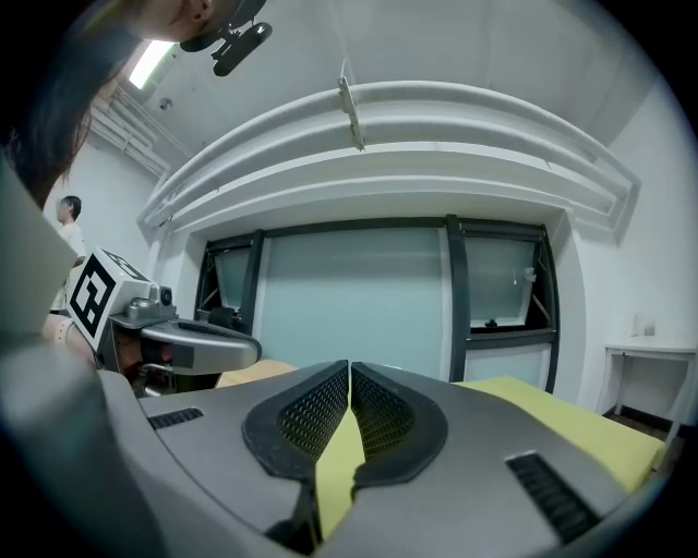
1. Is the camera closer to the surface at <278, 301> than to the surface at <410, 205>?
no
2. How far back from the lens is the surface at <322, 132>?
71.0 centimetres
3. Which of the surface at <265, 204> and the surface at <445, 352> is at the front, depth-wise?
the surface at <445, 352>
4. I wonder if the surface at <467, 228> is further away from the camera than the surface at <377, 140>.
yes
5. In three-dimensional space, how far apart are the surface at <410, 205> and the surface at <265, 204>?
106.6 centimetres
